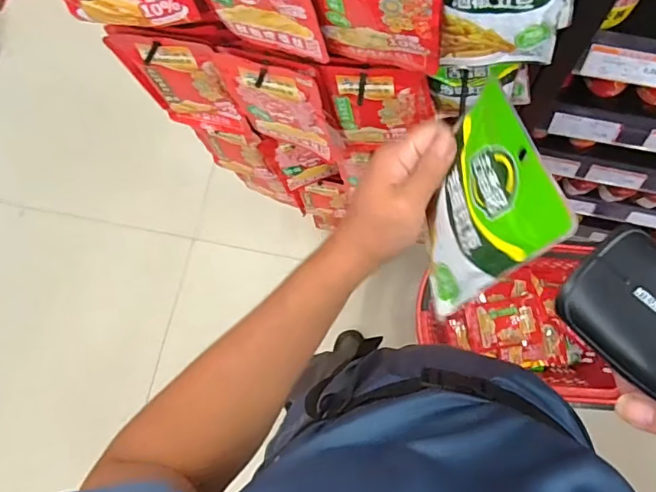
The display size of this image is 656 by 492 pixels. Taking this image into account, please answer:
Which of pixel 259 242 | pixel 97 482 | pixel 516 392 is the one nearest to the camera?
pixel 97 482

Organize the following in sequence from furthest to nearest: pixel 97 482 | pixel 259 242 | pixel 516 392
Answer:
pixel 259 242 > pixel 516 392 > pixel 97 482

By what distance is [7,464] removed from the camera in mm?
1662

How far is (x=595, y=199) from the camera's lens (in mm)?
961

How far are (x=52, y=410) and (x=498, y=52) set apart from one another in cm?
176.6

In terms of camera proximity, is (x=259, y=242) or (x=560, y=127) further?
(x=259, y=242)

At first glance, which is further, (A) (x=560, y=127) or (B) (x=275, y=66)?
(A) (x=560, y=127)

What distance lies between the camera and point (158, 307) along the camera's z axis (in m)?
1.846

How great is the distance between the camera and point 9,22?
65.17 inches

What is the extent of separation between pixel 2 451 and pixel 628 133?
1827 mm

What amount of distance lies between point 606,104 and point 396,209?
1.509ft

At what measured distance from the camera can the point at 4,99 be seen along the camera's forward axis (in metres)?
1.741

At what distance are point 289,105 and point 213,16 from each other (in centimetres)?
11.3

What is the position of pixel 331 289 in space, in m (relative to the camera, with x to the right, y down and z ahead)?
(0.007, 0.030, 0.373)

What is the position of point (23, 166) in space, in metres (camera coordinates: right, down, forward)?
(-0.999, -0.281, 1.866)

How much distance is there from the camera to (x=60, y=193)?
6.658 ft

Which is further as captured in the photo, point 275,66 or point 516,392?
point 275,66

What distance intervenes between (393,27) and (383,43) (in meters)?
0.032

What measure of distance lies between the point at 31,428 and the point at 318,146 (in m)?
1.531

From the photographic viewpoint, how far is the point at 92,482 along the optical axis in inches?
14.58

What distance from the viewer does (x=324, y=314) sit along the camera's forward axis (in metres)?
0.382

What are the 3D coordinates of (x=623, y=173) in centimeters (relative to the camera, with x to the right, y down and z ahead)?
(51.0, -12.6, 78.3)

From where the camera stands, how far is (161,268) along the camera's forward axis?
1.832m
